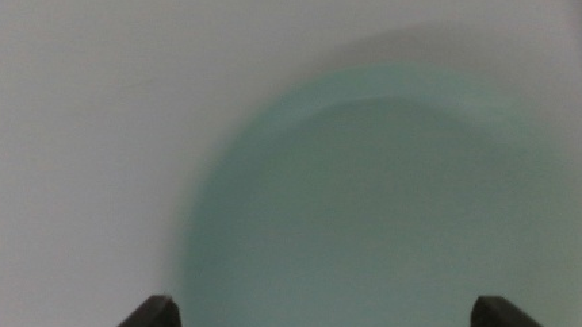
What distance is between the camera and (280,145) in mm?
314

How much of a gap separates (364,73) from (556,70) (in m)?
0.092

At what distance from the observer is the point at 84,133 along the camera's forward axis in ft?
1.111

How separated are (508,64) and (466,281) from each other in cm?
10.9

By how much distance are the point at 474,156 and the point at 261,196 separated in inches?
4.14

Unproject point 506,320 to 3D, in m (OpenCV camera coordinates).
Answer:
(0.036, 0.026, 0.102)

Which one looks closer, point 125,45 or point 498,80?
point 498,80

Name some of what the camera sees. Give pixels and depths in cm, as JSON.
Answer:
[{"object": "blurred green disc", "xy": [391, 237], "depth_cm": 29.1}]

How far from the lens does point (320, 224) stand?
29.9 cm

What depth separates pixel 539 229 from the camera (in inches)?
10.91

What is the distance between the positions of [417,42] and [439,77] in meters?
0.029

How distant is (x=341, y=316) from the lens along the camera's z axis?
0.286 meters

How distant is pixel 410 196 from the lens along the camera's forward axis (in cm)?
29.5

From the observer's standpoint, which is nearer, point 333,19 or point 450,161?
point 450,161

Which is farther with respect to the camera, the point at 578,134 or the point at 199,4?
the point at 199,4

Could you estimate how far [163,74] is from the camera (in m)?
0.339

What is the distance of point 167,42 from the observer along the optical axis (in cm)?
34.5

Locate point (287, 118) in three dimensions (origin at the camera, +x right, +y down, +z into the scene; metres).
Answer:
(-0.002, -0.023, 0.315)
